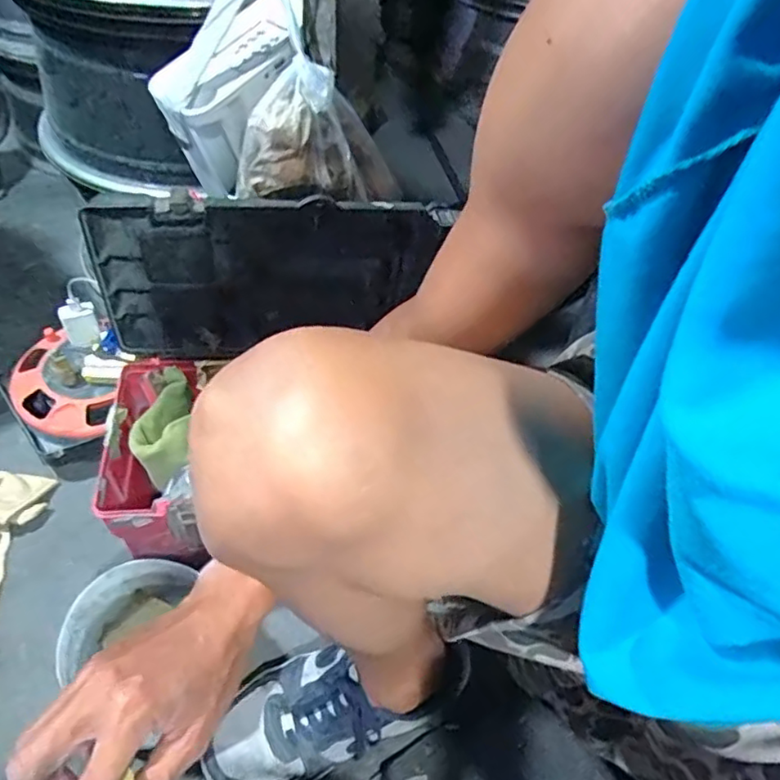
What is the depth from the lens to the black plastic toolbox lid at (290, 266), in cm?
62.6
